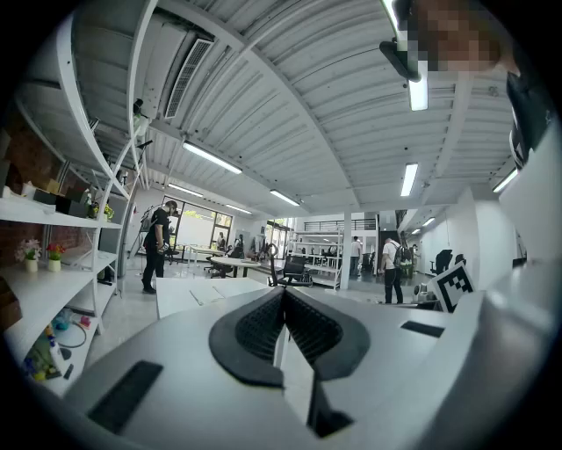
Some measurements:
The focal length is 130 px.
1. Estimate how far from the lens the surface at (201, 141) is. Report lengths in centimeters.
214.3
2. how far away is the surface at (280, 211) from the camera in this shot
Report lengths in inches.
185.9
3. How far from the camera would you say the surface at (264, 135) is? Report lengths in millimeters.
2026
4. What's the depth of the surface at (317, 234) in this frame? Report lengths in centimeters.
427.5
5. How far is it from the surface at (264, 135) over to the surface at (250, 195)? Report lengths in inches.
107.3
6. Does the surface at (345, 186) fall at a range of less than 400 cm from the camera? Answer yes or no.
Yes
